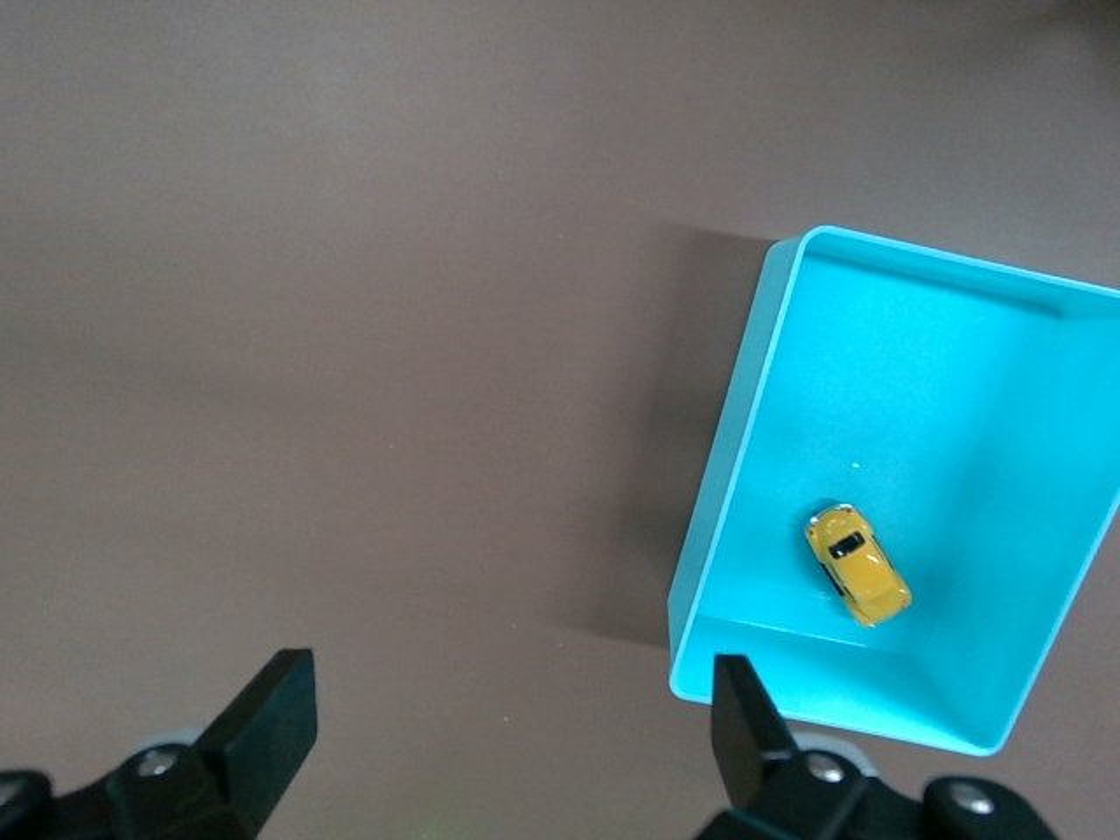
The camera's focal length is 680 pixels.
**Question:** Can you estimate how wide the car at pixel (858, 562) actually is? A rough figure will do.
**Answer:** Around 4 cm.

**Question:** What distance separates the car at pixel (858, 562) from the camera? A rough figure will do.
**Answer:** Around 51 cm.

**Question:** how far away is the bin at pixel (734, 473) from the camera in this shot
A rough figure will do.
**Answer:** Around 42 cm.

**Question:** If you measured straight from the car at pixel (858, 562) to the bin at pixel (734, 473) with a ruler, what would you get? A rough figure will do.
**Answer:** Around 16 cm.

